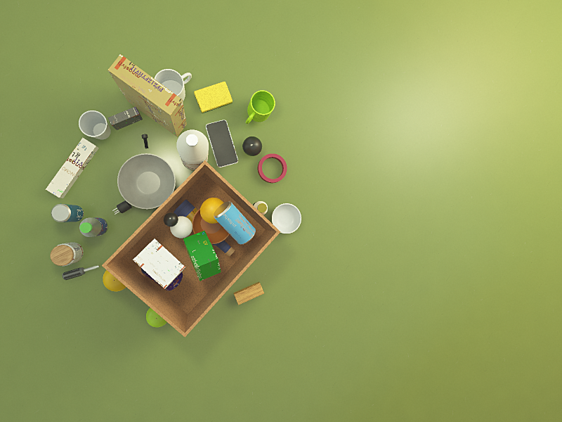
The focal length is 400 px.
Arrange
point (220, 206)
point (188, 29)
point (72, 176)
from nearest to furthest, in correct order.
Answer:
point (220, 206), point (72, 176), point (188, 29)

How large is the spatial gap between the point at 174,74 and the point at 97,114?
266mm

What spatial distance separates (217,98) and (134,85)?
1.143 feet

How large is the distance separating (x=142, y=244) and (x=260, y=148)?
499 millimetres

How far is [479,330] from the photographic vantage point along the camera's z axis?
1536mm

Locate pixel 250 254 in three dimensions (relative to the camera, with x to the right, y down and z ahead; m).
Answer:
(-0.095, 0.136, 1.230)

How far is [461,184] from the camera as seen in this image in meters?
1.532

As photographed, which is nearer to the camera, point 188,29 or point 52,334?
point 52,334

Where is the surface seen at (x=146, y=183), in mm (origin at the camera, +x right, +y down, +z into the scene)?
(-442, -89, 1305)

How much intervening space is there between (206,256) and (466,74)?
3.982ft

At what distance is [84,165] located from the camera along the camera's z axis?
1.259m

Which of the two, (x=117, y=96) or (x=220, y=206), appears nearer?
(x=220, y=206)

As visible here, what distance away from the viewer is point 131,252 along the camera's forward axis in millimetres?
1294

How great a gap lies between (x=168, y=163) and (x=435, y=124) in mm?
995

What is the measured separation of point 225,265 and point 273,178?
1.117ft

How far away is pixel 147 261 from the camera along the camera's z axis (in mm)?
1108

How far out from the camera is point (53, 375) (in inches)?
49.05

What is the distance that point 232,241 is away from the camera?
1.357 meters

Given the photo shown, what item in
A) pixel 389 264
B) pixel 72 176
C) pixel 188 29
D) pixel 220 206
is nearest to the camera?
pixel 220 206

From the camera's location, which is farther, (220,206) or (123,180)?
(123,180)

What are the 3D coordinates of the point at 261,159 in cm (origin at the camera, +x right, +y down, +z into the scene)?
(-6.6, -17.7, 136.0)

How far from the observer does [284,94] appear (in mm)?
1404

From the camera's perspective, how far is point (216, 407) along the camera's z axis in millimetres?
1340
